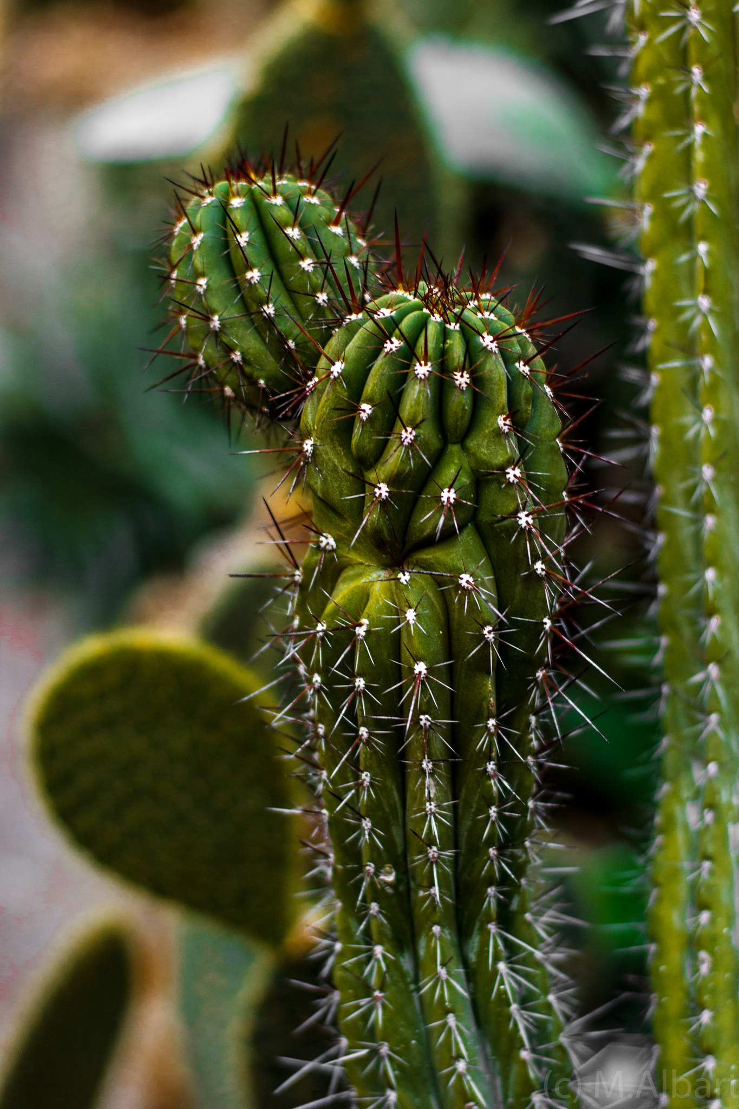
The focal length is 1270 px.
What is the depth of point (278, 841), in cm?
58.9
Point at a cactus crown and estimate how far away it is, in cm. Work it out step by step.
Position in the image: (264, 279)
Endpoints: (240, 403), (281, 165)
Size in the image = √((281 − 240)² + (403 − 165)²) = 242 px
Real size ≈ 7.6 cm
Depth = focal length × real size ÷ size in the image = 1270 × 7.6 ÷ 242 = 39.9 cm
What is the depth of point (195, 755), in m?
0.58
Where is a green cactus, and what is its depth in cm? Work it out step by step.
Position in the image: (435, 689)
Endpoints: (421, 263), (448, 1101)
Size in the image = √((448 − 421)² + (1101 − 263)²) = 838 px
Real size ≈ 25.3 cm
Depth = focal length × real size ÷ size in the image = 1270 × 25.3 ÷ 838 = 38.3 cm
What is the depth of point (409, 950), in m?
0.41
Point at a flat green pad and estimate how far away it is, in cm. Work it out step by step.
Position in the image: (171, 774)
Endpoints: (73, 648), (286, 930)
Size in the image = √((286 − 73)² + (930 − 648)²) = 353 px
Real size ≈ 16.1 cm
Depth = focal length × real size ÷ size in the image = 1270 × 16.1 ÷ 353 = 57.9 cm
